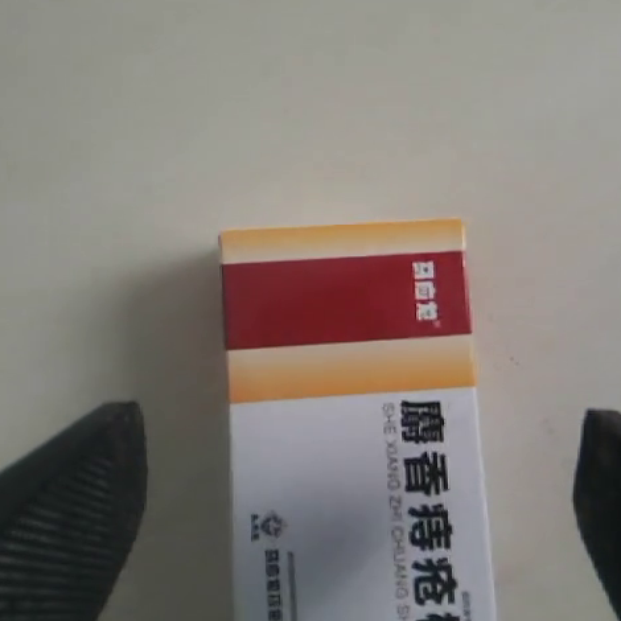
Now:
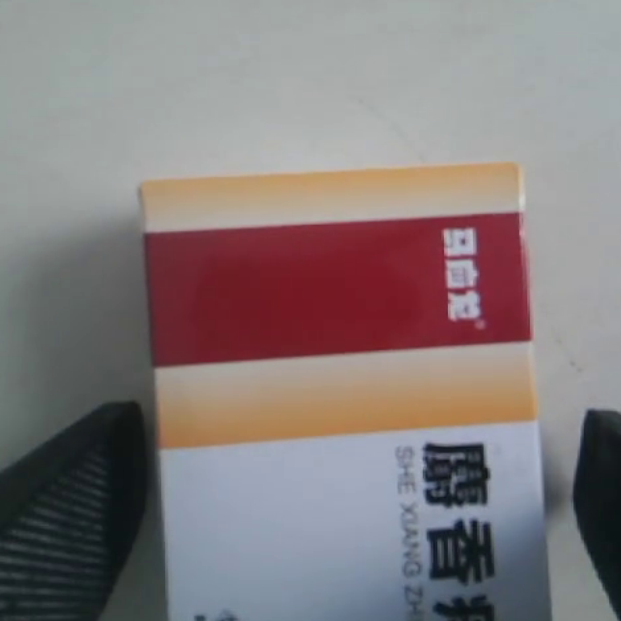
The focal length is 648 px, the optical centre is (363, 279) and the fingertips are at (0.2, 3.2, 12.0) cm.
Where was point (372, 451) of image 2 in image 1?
[367, 405]
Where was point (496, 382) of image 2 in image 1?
[447, 361]
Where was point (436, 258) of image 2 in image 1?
[408, 280]
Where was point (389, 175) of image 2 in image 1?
[377, 226]
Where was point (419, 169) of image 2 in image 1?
[396, 223]
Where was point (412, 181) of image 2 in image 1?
[392, 231]
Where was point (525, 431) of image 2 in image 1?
[467, 393]
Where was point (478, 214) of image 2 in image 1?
[435, 252]
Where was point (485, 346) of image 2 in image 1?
[440, 337]
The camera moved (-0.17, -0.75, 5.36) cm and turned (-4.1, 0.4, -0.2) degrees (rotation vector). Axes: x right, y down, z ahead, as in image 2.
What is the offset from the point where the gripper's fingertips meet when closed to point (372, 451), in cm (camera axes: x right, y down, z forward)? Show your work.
Match in image 1: (367, 405)
Lens distortion: small
Without the rotation = (367, 405) rotated by (4.1, -0.4, 0.2) degrees = (362, 357)
Disparity in y = 357 - 451 = -94 px
Pixels from centre = 357 - 279 = 78 px
Depth = (focal length * move down - pixels from centre * move ahead) / disparity = (648 * (-0.75) - 78 * 5.36) / (-94) = (-486 - 418.08) / (-94) = -904.08 / (-94) = 9.6 cm
Right of the camera = (x - centre x) * depth / focal length = (372 - 363) * 9.6 / 648 = 0.1 cm
Down from the camera = (y - centre y) * depth / focal length = (451 - 279) * 9.6 / 648 = 2.5 cm
From the fingertips = (right, down, depth) - fingertips = (0.1, 2.5, 9.6) - (0.2, 3.2, 12.0) = (-0.1, -0.7, -2.4) cm
If I closed now, would that point be between the fingertips? maybe
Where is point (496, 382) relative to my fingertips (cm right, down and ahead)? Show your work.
Match in image 1: (447, 361)
Lens distortion: small
Without the rotation = (447, 361) rotated by (4.1, -0.4, 0.2) degrees = (442, 314)
Disparity in y = 314 - 382 = -68 px
Pixels from centre = 314 - 279 = 35 px
Depth = (focal length * move down - pixels from centre * move ahead) / disparity = (648 * (-0.75) - 35 * 5.36) / (-68) = (-486 - 187.6) / (-68) = -673.6 / (-68) = 9.9 cm
Right of the camera = (x - centre x) * depth / focal length = (496 - 363) * 9.9 / 648 = 2.0 cm
Down from the camera = (y - centre y) * depth / focal length = (382 - 279) * 9.9 / 648 = 1.6 cm
From the fingertips = (right, down, depth) - fingertips = (2.0, 1.6, 9.9) - (0.2, 3.2, 12.0) = (1.8, -1.6, -2.1) cm
If I closed now, would that point be between the fingertips? no
